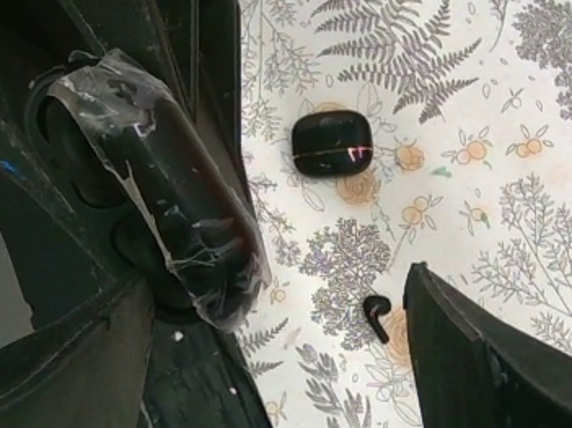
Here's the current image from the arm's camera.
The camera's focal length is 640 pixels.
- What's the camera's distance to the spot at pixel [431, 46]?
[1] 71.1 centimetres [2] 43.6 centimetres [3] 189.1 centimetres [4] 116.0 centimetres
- [2] 43.6 centimetres
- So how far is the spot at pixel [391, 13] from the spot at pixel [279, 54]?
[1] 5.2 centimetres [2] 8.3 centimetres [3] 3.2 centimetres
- [2] 8.3 centimetres
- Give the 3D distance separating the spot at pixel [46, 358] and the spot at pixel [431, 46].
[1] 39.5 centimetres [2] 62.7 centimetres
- [1] 39.5 centimetres
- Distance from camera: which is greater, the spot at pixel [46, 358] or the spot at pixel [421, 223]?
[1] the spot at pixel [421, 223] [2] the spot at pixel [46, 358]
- [1] the spot at pixel [421, 223]
